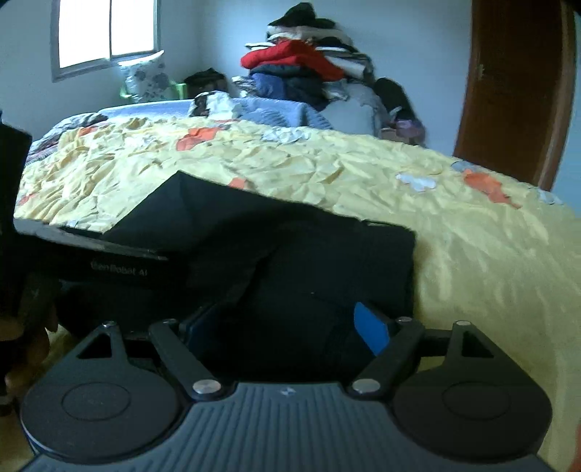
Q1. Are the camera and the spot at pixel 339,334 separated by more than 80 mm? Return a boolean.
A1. true

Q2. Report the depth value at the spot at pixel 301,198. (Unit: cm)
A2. around 30.7 cm

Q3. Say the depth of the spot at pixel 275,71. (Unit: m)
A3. around 1.483 m

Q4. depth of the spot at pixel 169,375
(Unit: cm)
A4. around 6.1 cm

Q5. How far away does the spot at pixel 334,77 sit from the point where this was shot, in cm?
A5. around 161.2 cm

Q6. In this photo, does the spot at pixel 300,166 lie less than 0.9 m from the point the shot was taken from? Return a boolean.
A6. true

